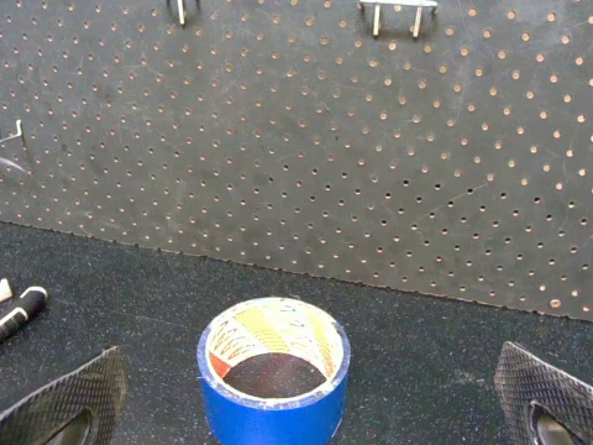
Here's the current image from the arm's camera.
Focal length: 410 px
Depth check: which is nearer the camera, the spot at <100, 413> or the spot at <93, 100>? Reply in plain English. It looks like the spot at <100, 413> is nearer.
Say which is nearer to the lens: the spot at <12, 30> or the spot at <371, 129>. Reply in plain English. The spot at <371, 129> is closer to the camera.
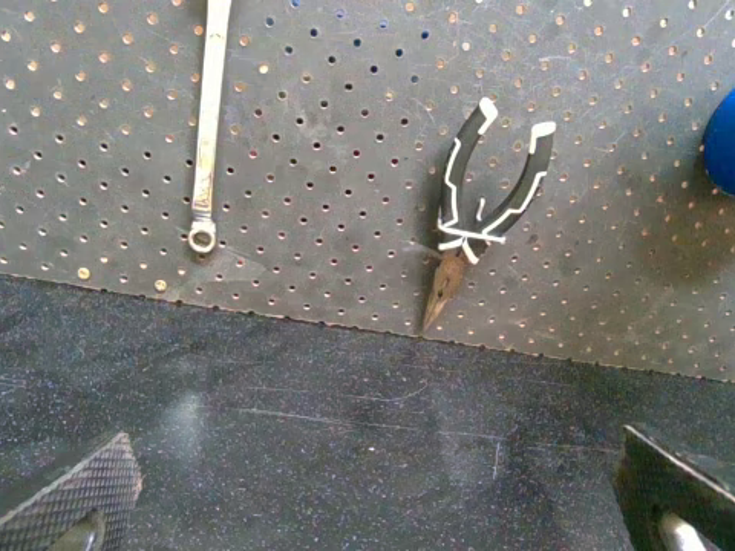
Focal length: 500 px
Depth check: which is nearer the camera, the spot at <43, 52> or the spot at <271, 297>? Reply in plain English. It looks like the spot at <43, 52> is nearer.
Say which is nearer to the lens: the spot at <225, 207> or the spot at <179, 525>. Reply in plain English. The spot at <179, 525> is closer to the camera.
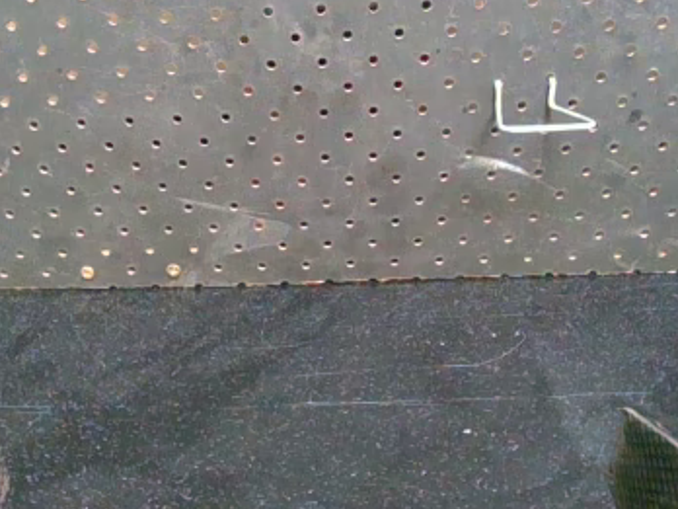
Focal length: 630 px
Say which is nearer to the lens: the spot at <347, 447> or the spot at <398, 141>. Reply in plain English. The spot at <347, 447> is closer to the camera.
